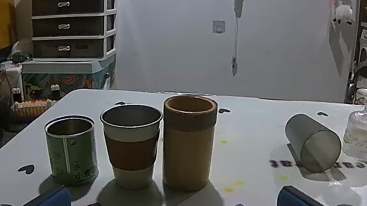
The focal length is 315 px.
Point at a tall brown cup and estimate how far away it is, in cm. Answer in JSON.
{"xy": [189, 143], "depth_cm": 39.3}
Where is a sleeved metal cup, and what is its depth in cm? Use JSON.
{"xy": [131, 147], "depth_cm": 39.0}
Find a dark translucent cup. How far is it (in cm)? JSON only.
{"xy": [314, 148], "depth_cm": 45.0}
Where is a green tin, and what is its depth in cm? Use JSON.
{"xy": [71, 150], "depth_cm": 40.1}
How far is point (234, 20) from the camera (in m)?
1.285
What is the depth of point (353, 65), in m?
1.292
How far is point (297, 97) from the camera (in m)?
1.370
